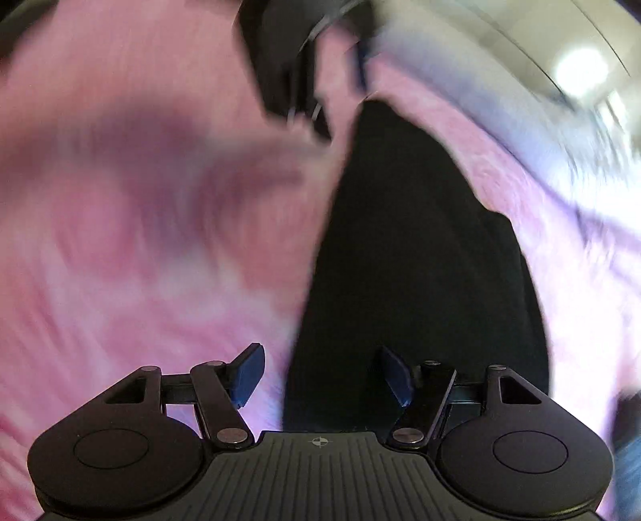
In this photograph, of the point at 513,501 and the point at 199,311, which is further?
the point at 199,311

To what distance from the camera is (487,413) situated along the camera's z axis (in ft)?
0.197

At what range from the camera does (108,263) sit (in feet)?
0.502

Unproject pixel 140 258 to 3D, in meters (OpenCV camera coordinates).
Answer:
(-0.107, -0.016, 0.162)

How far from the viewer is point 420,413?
0.220 ft

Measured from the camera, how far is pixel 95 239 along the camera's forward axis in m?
0.153

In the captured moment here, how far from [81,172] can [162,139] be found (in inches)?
2.69

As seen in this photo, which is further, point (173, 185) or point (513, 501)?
point (173, 185)

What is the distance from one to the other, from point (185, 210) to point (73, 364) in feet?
0.398

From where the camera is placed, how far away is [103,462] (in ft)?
0.137

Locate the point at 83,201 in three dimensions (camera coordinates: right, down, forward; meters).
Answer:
(-0.158, -0.056, 0.155)

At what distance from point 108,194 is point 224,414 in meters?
0.180

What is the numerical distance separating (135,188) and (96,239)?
0.145 ft

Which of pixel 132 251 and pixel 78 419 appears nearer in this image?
pixel 78 419

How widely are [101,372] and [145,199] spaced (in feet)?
0.374

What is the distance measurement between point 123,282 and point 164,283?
2.7cm

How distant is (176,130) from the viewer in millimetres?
195

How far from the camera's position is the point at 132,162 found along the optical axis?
0.175 meters

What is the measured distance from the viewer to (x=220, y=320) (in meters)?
0.170

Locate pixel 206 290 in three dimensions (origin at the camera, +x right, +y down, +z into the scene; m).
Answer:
(-0.065, 0.004, 0.172)

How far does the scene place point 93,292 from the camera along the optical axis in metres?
0.145
